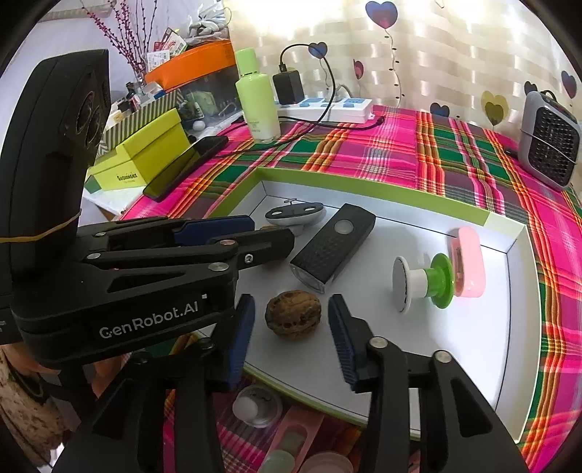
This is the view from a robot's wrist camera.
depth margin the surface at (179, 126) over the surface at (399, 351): 30.5 cm
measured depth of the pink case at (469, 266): 10.4 cm
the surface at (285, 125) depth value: 35.6 cm
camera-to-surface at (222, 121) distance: 49.0 cm
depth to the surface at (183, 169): 30.2 cm
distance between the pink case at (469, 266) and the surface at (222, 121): 57.6 cm
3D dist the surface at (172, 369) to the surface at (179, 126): 46.1 cm
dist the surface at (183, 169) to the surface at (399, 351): 34.5 cm
